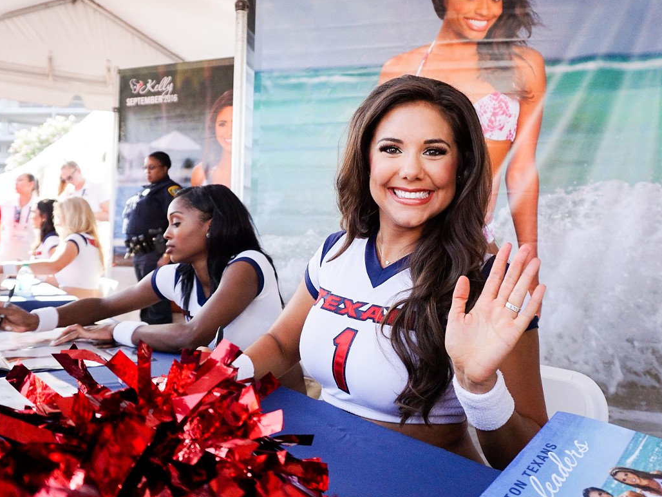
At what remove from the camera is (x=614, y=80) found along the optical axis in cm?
277

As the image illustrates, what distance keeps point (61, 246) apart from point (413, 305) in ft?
12.2

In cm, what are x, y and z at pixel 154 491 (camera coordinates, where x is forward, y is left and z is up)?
(44, 12, -17)

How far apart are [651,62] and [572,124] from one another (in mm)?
409

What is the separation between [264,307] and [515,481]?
6.12 ft

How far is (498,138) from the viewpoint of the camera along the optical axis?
9.56ft

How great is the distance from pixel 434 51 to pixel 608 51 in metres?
0.77

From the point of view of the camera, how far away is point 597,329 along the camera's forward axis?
2811 millimetres

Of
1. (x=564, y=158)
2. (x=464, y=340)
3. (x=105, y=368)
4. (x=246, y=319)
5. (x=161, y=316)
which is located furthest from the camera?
(x=161, y=316)

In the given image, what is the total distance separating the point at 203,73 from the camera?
547cm

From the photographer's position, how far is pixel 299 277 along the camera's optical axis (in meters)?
3.16

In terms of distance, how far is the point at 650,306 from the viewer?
2730 mm

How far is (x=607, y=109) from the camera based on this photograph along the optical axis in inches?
109

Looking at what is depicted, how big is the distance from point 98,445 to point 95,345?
1.62 m

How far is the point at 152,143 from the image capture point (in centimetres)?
569

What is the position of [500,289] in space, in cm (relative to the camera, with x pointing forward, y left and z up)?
(104, -28, -7)

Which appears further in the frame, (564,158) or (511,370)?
(564,158)

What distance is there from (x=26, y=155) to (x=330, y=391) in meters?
35.8

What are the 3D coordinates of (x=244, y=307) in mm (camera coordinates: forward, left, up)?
(2314, 322, -218)

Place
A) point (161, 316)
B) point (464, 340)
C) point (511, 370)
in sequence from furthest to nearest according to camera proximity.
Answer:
point (161, 316) > point (511, 370) > point (464, 340)

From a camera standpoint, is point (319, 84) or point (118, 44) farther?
point (118, 44)

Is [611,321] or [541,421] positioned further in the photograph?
[611,321]

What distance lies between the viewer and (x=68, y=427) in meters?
0.54
